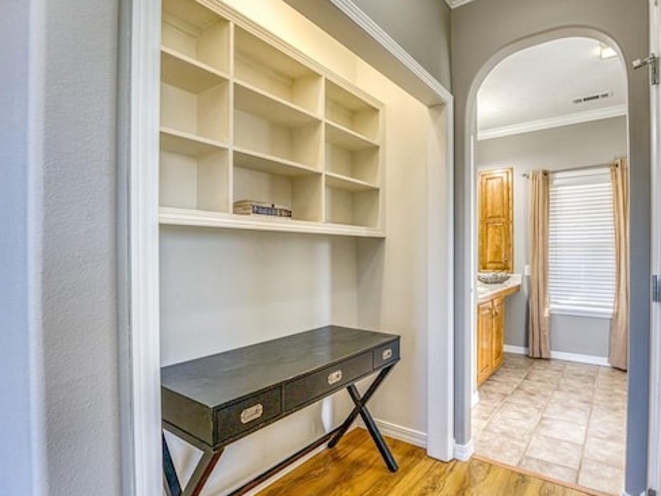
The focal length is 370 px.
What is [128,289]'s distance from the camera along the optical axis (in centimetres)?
81

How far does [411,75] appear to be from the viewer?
1.85 meters

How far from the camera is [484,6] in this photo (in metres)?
2.09

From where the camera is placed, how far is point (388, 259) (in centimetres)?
245

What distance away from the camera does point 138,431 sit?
0.82 metres

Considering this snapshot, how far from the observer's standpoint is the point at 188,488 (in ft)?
4.62

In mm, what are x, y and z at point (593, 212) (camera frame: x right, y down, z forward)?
(2852, -388, 3747)

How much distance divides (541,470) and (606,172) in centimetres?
316

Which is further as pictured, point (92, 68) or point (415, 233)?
point (415, 233)

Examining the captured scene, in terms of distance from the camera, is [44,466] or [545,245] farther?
[545,245]

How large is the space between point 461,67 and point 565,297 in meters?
3.07

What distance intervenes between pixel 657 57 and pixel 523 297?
3362 millimetres

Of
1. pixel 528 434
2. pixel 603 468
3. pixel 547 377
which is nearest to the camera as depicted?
pixel 603 468

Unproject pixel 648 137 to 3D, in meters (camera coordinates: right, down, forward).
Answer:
(1.40, -0.49, 1.51)

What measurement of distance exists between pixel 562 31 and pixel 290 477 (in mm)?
2796

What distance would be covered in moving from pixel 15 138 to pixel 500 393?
3.46 metres

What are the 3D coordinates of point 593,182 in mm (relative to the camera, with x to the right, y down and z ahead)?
(2846, -709, 3746)

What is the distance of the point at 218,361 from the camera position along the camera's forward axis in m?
1.71

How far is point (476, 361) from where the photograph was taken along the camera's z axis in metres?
3.07

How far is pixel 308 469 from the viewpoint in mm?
2135

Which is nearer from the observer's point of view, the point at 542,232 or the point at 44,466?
the point at 44,466

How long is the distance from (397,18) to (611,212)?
3.32m

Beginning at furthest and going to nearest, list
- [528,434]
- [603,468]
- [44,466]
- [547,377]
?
[547,377] → [528,434] → [603,468] → [44,466]
